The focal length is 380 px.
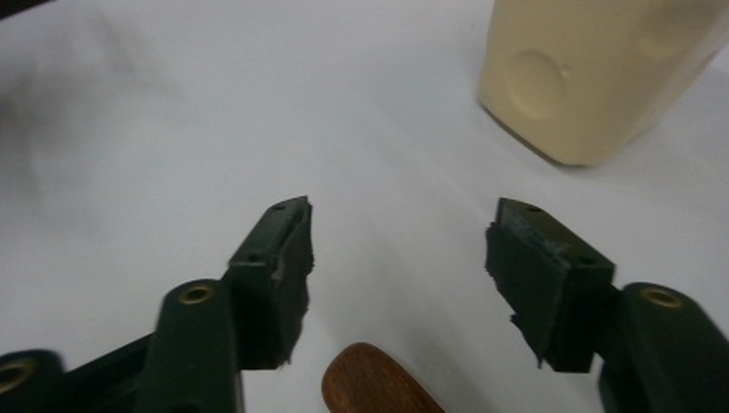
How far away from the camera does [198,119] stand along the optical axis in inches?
9.36

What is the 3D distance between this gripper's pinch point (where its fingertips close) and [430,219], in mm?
79

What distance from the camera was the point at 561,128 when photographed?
173 mm

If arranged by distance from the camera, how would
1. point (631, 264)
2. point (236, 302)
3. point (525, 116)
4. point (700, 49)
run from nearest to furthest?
point (236, 302) < point (700, 49) < point (631, 264) < point (525, 116)

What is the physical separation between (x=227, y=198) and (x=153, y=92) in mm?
113

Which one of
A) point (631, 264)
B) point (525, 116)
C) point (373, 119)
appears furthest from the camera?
point (373, 119)

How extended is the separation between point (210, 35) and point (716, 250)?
13.10 inches

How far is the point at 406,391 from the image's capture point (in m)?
0.134

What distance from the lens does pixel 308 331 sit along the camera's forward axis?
0.542 feet

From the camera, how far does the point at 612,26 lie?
5.07 inches

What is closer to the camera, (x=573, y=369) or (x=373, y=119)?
(x=573, y=369)

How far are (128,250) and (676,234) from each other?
0.269 m

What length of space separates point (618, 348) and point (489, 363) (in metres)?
0.097

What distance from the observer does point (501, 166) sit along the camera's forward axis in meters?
0.200

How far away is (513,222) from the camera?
8.9 centimetres

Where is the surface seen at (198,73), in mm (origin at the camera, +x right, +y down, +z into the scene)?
(-116, -93, 261)

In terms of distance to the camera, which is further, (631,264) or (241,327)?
(631,264)

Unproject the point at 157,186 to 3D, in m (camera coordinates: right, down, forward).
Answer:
(-0.118, -0.011, 0.213)

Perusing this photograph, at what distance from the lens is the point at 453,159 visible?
205 mm

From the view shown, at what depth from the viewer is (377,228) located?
7.39 inches

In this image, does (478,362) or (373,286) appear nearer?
(478,362)

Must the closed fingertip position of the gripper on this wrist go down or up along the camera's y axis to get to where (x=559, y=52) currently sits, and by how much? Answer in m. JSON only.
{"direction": "up", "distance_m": 0.069}

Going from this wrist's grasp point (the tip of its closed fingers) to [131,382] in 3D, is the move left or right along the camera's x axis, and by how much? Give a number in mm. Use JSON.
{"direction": "left", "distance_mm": 47}

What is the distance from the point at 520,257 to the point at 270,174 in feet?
0.510

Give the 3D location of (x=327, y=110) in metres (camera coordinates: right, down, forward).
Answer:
(-0.022, -0.059, 0.231)

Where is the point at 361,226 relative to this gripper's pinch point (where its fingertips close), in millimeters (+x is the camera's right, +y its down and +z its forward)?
(-10, 4, 76)

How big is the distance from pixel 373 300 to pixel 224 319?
115 millimetres
